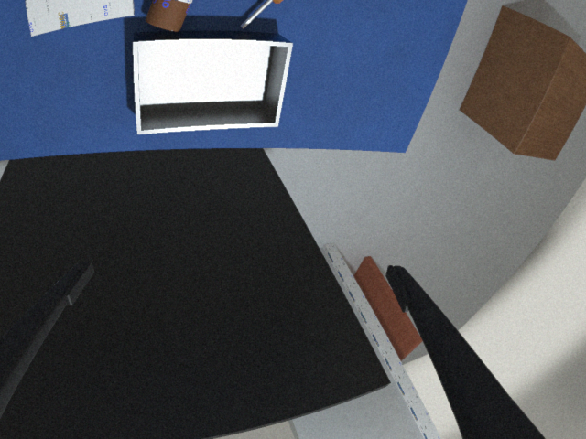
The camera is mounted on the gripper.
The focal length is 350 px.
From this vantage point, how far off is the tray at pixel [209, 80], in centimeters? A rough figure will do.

32

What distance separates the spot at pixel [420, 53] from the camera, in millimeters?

392

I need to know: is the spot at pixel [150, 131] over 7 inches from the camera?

yep

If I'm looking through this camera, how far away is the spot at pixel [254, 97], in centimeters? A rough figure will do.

36

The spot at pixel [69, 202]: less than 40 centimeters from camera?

nope

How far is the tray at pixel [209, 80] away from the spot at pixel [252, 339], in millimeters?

440

